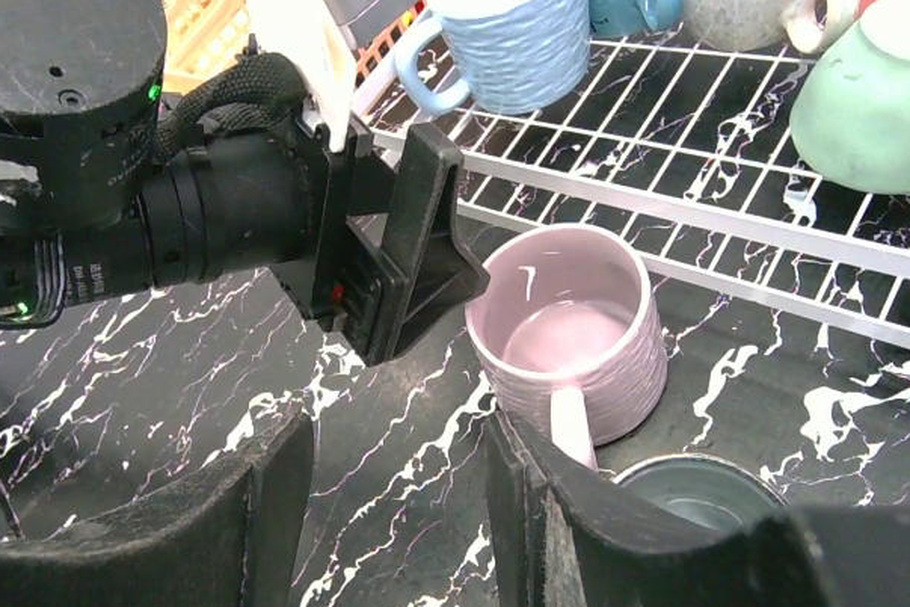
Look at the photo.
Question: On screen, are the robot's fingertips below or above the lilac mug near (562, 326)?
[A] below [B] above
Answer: [A]

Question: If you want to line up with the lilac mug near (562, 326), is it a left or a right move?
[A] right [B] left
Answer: [A]

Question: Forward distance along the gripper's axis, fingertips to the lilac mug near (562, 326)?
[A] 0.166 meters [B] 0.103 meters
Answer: [A]

